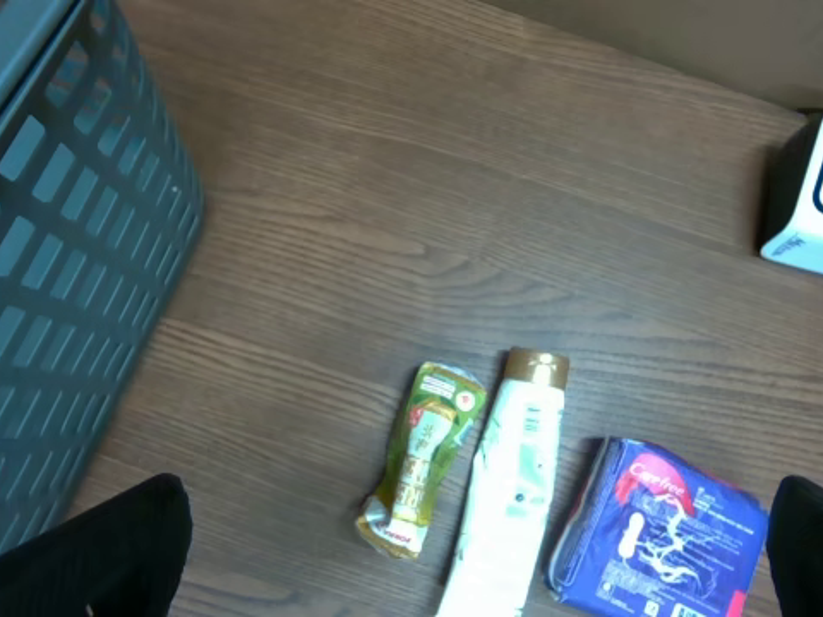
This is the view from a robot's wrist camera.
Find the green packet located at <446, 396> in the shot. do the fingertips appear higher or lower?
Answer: Lower
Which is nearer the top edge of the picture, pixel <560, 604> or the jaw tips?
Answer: The jaw tips
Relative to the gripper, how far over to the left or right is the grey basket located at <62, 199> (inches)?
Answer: left 7.4
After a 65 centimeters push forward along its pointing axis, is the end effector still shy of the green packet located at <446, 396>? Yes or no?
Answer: No
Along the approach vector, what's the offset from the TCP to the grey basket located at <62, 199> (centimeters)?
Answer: 17.9
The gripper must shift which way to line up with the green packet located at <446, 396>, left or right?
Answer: left
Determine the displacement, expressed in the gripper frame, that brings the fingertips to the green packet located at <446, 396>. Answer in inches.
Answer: left 0.7, down 6.3, forward 10.3
